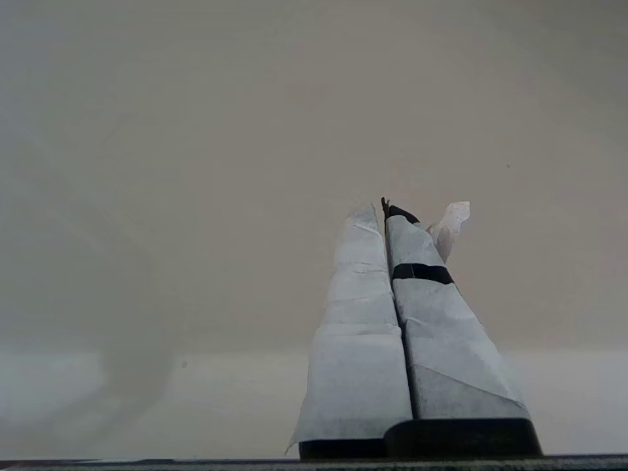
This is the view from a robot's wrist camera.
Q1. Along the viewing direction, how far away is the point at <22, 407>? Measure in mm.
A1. 237 mm

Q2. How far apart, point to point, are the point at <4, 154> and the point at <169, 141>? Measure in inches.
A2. 4.2 in

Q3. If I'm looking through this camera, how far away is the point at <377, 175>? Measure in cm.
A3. 25.8 cm

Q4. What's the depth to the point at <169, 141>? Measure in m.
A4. 0.278 m

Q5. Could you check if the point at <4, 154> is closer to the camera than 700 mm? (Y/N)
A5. Y

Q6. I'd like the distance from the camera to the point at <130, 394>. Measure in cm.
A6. 23.3 cm

